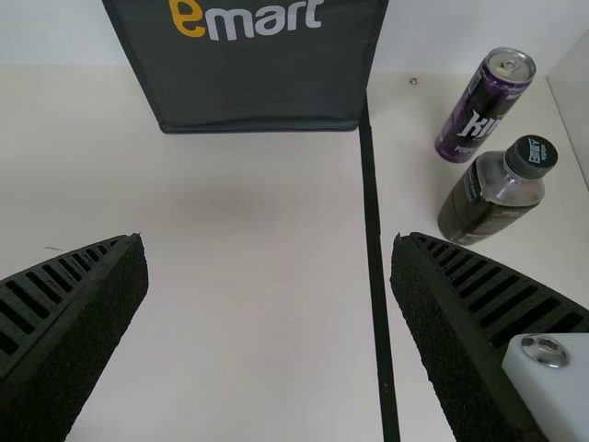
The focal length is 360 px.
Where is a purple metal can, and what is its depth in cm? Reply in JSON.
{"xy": [506, 73], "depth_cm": 39.2}
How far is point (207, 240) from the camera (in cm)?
46.2
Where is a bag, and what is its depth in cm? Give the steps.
Pixel: (219, 64)
Edge pixels: (132, 66), (370, 66)
Size in pixels = 370 - 132 = 238 px
Actual size: about 28.1 cm
Distance from the camera = focal length * actual size / size in pixels = 360 * 28.1 / 238 = 42.5 cm
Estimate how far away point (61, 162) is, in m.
0.51
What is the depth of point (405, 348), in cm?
41.2
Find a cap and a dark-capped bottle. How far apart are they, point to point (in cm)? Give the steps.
Cap: pixel (532, 156), depth: about 32.8 cm
Dark-capped bottle: pixel (500, 188), depth: about 35.6 cm
Gap in the image plane: about 3.1 cm
Depth gap = 35.6 - 32.8 = 2.8 cm
Total distance = sqrt(gap in the image plane^2 + depth gap^2) = sqrt(3.1^2 + 2.8^2) = 4.2 cm
